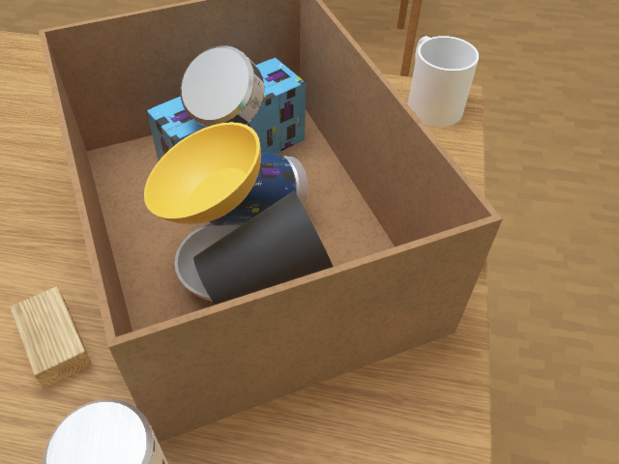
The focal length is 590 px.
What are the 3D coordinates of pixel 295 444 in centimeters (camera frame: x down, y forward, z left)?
(18.3, 51.2, 1.2)

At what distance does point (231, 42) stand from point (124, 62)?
12.8 centimetres

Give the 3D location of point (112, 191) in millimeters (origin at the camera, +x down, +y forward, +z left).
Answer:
(-48, 694, 233)

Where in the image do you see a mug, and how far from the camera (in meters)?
[441, 85], 0.738 meters

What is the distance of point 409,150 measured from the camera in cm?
55.5

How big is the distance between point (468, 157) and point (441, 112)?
6.9 centimetres

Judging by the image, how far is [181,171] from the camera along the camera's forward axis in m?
0.570

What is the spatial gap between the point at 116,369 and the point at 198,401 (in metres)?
0.115

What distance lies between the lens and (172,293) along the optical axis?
60.5 centimetres

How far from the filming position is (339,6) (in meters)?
2.392

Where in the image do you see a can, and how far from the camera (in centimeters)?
[221,87], 60.0 centimeters

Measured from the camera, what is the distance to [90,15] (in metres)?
2.313

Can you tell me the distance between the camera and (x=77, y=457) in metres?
0.391

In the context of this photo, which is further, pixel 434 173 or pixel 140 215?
pixel 140 215

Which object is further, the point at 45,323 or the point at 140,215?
the point at 140,215

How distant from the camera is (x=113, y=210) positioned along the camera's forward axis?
26.61 inches

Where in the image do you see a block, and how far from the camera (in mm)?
(50, 336), 542 mm

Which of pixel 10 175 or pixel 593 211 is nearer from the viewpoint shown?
pixel 10 175

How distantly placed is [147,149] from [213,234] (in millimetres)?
186

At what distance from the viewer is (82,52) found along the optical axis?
0.643 m

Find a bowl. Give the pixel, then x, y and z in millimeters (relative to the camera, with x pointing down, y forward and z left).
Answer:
[204, 174], at (-56, 573, 102)
